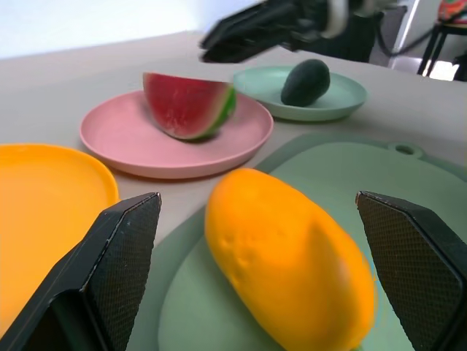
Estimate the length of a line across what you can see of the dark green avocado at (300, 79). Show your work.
True size ≈ 5.2 cm
Endpoints: (291, 69), (317, 99)
Apparent size = √((317 - 291)² + (99 - 69)²) = 40 px
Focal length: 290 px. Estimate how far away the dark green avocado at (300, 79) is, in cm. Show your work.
Depth = focal length × true size / apparent size = 290 × 5.2 / 40 = 37.7 cm
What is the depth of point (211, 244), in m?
0.143
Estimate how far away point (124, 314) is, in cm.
6.9
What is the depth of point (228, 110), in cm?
28.3
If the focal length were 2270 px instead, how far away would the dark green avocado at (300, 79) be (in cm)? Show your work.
Depth = focal length × true size / apparent size = 2270 × 5.2 / 40 = 295.1 cm
